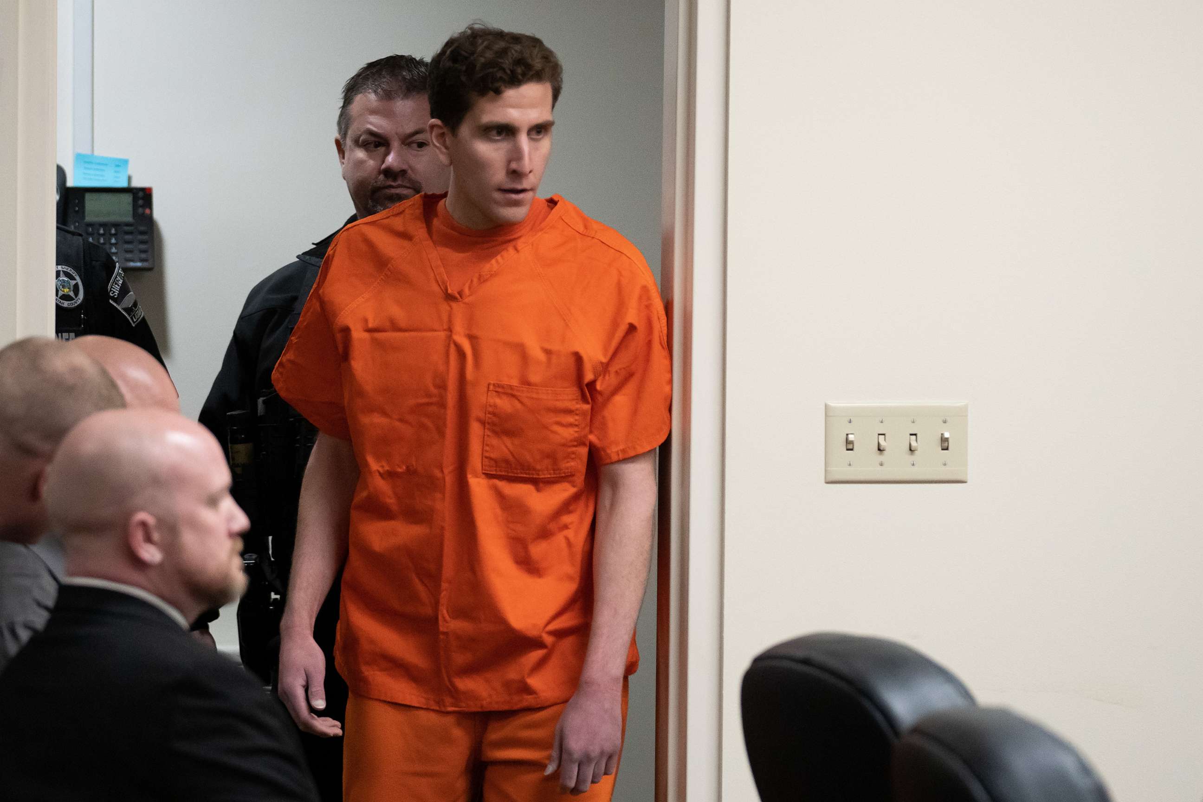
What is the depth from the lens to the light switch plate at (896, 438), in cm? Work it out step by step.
Opposite edges: (825, 442), (968, 440)
Actual size across the line of sight ≈ 20.7 cm
Size in pixels = √((968 - 825)² + (442 - 440)²) = 143 px
Focal length ≈ 4350 px
Distance from the camera = focal length · actual size / size in pixels = 4350 · 20.7 / 143 = 629.7 cm
